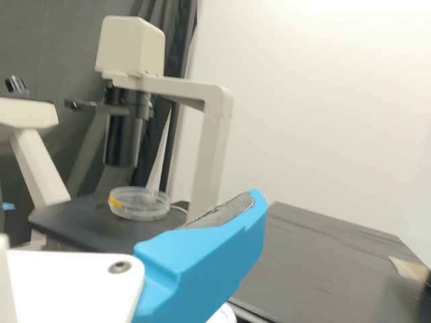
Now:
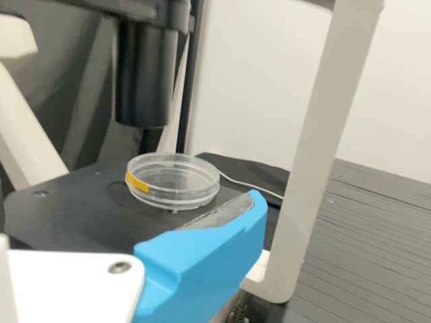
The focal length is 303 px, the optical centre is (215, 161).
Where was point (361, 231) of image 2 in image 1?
[270, 244]
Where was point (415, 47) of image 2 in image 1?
[337, 118]
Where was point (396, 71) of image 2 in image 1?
[325, 136]
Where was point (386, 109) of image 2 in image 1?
[320, 164]
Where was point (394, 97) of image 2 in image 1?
[325, 155]
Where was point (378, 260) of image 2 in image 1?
[271, 259]
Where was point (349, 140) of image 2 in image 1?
[295, 189]
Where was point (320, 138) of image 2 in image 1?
[203, 170]
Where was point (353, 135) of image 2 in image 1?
[297, 185]
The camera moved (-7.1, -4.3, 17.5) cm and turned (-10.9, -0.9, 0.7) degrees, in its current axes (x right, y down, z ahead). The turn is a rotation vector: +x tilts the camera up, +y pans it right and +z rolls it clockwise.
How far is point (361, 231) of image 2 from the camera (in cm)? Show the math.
In image 1: (270, 244)
Lens distortion: small
With the camera's turn undone = (270, 244) rotated by (10.9, 0.9, -0.7) degrees = (274, 184)
Parallax in x = 274 - 361 = -87 px
Pixels from centre = 274 - 215 = 59 px
Depth = (focal length · move right - pixels from centre · move ahead) / parallax = (303 · (-7.1) - 59 · 17.5) / (-87) = (-2151.3 - 1032.5) / (-87) = -3183.8 / (-87) = 36.6 cm
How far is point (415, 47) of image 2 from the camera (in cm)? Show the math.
In image 1: (337, 118)
Lens distortion: small
With the camera's turn undone = (337, 118) rotated by (10.9, 0.9, -0.7) degrees = (348, 55)
Parallax in x = 348 - 415 = -67 px
Pixels from centre = 348 - 215 = 133 px
Depth = (focal length · move right - pixels from centre · move ahead) / parallax = (303 · (-7.1) - 133 · 17.5) / (-67) = (-2151.3 - 2327.5) / (-67) = -4478.8 / (-67) = 66.8 cm
